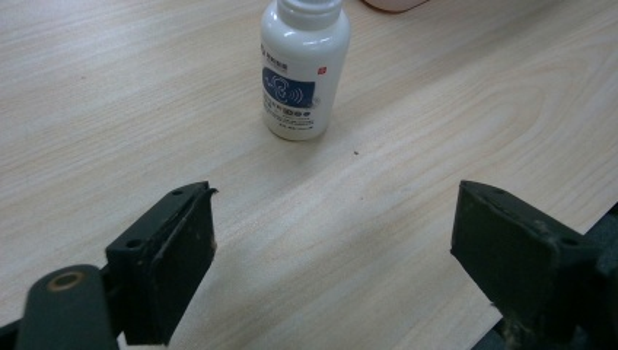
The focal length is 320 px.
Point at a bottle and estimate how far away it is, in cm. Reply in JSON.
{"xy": [305, 25], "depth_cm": 9.9}
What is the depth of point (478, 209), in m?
0.083
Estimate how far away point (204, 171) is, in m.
0.131
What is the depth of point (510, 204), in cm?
7.8
